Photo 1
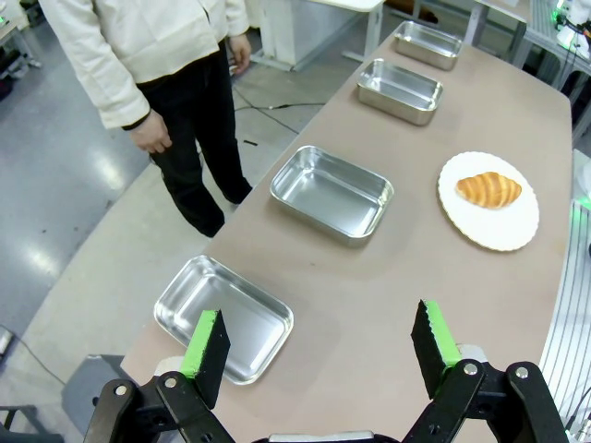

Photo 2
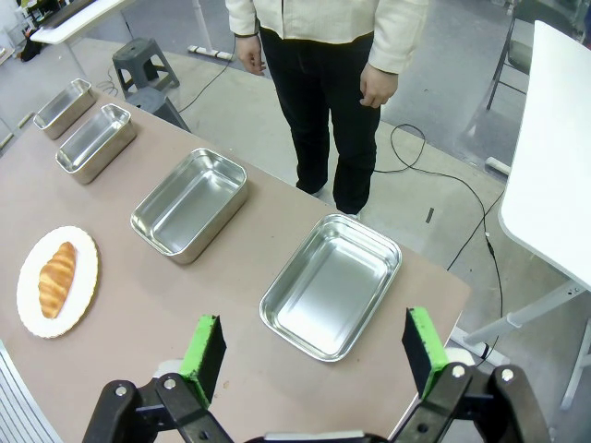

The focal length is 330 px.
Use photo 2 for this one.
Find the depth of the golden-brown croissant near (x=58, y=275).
About 0.475 m from the camera.
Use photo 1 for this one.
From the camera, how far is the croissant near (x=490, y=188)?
Estimated at 0.544 m.
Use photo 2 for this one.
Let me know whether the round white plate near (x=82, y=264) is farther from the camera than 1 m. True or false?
False.
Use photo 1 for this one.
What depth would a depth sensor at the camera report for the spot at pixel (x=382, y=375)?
0.443 m from the camera.
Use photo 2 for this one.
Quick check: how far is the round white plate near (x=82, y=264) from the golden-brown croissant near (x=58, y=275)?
It's about 0.051 m.
